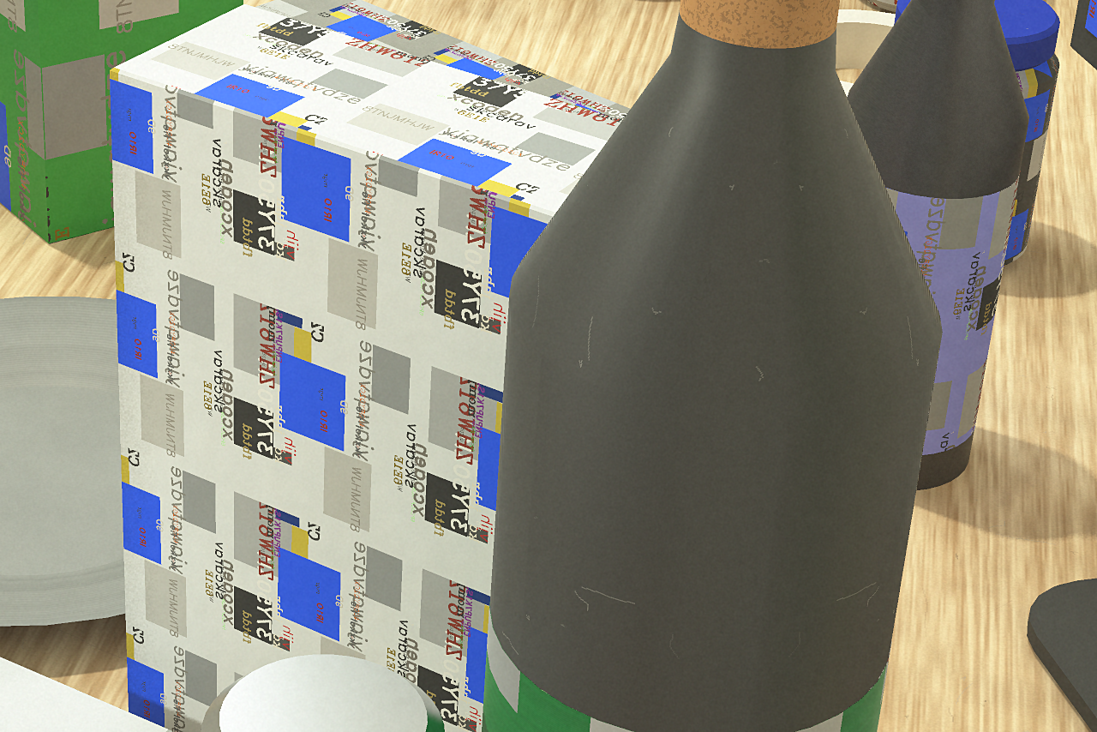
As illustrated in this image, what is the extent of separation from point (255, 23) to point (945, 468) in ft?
1.094

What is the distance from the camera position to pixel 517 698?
52.3 cm

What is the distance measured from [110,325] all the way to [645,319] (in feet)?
1.586

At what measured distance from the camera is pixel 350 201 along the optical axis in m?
0.608

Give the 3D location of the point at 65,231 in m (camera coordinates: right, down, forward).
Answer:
(-0.195, -0.054, 0.996)

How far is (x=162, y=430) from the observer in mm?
678

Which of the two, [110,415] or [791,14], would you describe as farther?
[110,415]

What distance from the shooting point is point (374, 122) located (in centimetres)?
61.4

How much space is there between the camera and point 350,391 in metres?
0.635

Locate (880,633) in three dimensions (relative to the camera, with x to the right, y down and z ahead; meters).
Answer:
(0.069, 0.056, 0.515)

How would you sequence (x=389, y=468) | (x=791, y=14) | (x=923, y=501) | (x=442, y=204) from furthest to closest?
(x=923, y=501) > (x=389, y=468) > (x=442, y=204) > (x=791, y=14)

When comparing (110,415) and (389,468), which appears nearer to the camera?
(389,468)

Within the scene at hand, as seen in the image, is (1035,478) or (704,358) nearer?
(704,358)

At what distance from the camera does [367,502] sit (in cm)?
64.8

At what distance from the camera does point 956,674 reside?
0.785m

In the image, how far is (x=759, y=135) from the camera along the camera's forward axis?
461 millimetres

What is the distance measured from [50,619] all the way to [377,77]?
0.219 m

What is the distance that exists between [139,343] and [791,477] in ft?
0.830

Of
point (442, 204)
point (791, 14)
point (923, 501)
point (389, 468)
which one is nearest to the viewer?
point (791, 14)

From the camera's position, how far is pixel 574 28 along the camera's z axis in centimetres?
122.3

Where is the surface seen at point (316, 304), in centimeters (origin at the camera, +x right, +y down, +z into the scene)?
(-5.9, -1.6, 62.8)

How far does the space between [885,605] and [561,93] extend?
0.572 m

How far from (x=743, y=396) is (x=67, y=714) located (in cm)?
30.4
